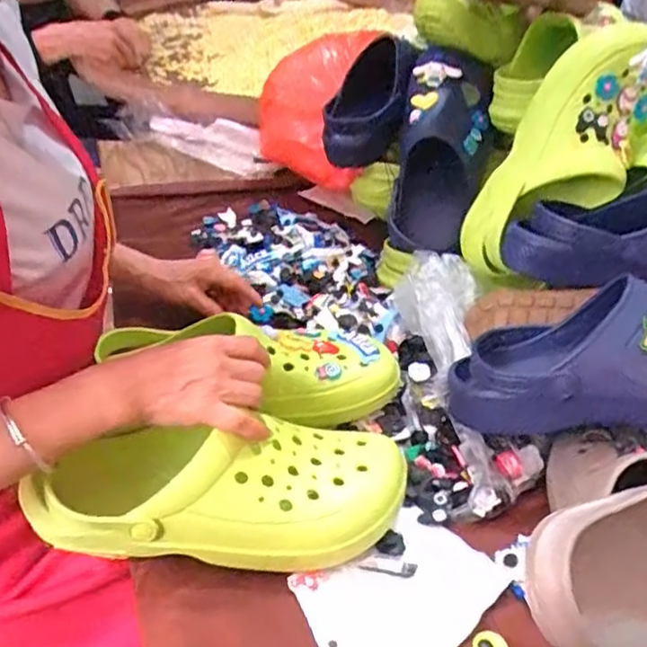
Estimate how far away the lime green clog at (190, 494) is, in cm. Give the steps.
Endpoints: (19, 481), (397, 515)
Real size ≈ 30.0 cm
Apparent size = √((397 - 19)² + (515 - 481)²) = 380 px
Focal length ≈ 640 px
Distance from the camera = focal length · real size / apparent size = 640 · 30.0 / 380 = 50.5 cm
